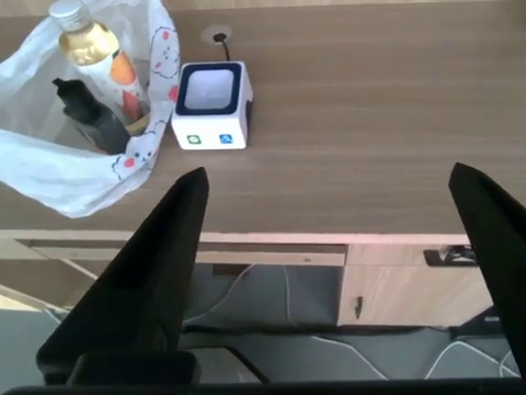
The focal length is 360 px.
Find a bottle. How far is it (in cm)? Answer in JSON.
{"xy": [89, 44], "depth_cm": 42.8}
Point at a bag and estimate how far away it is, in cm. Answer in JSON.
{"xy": [9, 121], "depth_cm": 48.7}
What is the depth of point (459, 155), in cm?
48.5
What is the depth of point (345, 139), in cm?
50.9
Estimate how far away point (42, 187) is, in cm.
43.1
